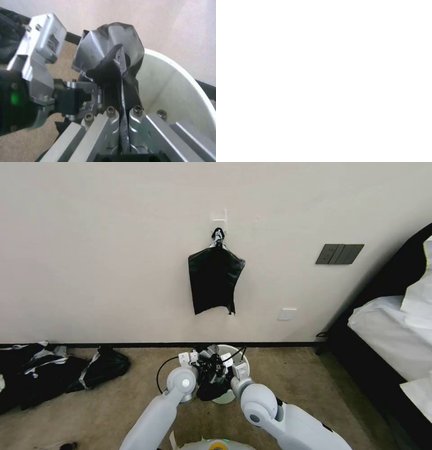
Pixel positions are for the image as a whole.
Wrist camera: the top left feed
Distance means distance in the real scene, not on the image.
est. distance point <148, 21> to point <175, 6>	9.2 cm
viewer distance to point <175, 6>	34.8 cm
point <187, 26> depth	36.8 cm
point <67, 41> depth from viewpoint	67.5 cm
depth of point <148, 21>	41.5 cm
